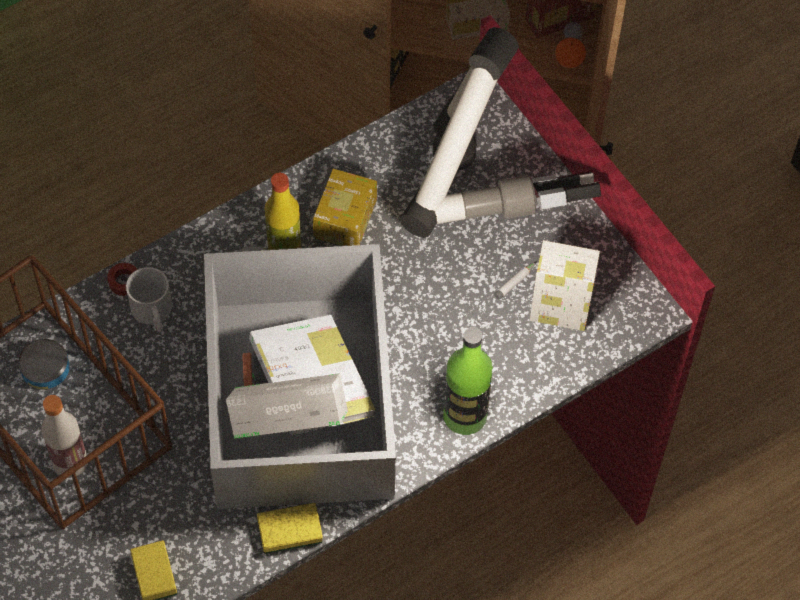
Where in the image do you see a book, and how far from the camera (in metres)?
(312, 359), 3.544 metres

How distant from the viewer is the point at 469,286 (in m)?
3.737

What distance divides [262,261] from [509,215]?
44.6cm

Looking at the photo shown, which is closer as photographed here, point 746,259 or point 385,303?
point 385,303

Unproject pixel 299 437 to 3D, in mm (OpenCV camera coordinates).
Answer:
(-173, 236, 3589)

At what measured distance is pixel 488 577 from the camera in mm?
4465

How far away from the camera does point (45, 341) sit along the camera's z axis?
3.634m

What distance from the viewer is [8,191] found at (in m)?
4.905

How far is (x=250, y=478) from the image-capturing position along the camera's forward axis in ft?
11.231

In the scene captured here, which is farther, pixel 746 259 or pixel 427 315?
pixel 746 259

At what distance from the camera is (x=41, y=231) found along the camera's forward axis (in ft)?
15.928

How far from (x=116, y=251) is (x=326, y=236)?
1.193 m

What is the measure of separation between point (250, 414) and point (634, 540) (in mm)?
1354

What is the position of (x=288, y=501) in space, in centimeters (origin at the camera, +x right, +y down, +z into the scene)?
(-18.8, 33.9, 351.9)

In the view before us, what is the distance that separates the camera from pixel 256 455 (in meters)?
3.572

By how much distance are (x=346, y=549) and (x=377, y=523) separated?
0.294 ft

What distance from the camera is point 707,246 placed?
486.0 centimetres
